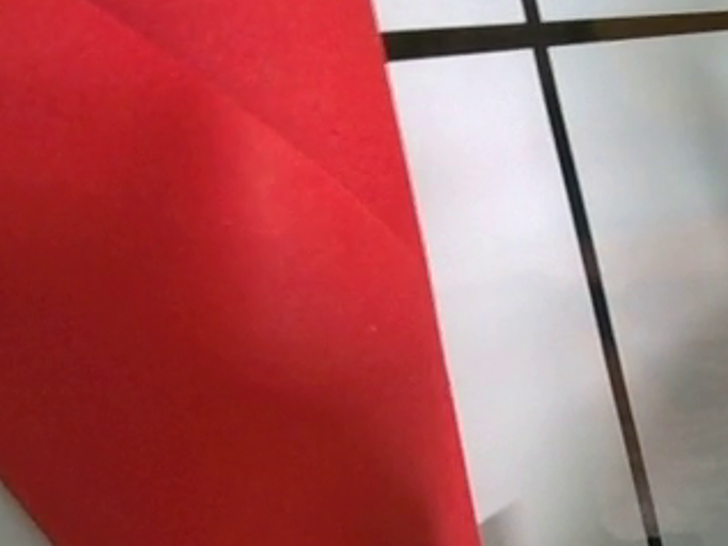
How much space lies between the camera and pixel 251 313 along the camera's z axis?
0.282 ft

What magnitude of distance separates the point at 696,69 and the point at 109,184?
0.13 m

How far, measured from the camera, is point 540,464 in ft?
0.42

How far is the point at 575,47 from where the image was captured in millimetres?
145

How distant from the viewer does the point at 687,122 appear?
0.17 m

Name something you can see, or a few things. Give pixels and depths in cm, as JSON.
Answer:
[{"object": "red paper", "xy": [83, 184], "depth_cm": 7.9}]

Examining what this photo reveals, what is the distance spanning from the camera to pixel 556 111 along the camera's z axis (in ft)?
0.46

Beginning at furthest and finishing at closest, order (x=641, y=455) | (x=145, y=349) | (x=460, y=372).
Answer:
(x=641, y=455)
(x=460, y=372)
(x=145, y=349)

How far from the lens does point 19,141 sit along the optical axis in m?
0.08

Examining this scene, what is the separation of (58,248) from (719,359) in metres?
0.12

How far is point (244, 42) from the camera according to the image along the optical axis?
0.286 ft

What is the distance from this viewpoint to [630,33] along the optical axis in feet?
0.51

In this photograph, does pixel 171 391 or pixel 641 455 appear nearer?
pixel 171 391

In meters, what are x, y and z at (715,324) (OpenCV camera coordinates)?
(0.065, 0.009, 0.163)

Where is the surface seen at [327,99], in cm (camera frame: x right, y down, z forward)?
(-0.4, -1.7, 9.2)

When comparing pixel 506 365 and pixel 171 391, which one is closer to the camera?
pixel 171 391

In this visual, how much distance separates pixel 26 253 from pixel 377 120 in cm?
3.7

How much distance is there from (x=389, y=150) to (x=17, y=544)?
0.05 meters
